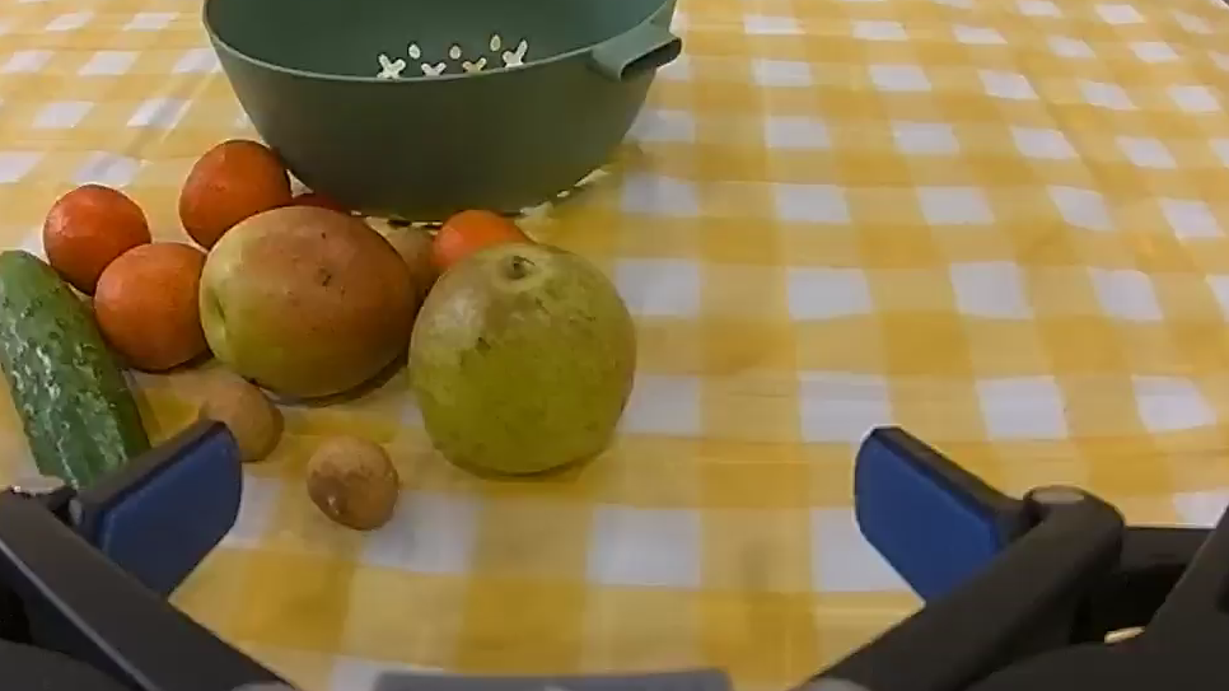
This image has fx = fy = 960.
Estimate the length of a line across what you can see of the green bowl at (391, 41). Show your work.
Actual span ≈ 16.0 cm
Edges: (230, 80), (672, 34)
Span in the image = √((672 − 230)² + (80 − 34)²) = 444 px
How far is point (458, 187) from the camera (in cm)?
35.3
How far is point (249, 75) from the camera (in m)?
0.33
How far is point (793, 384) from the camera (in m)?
0.30
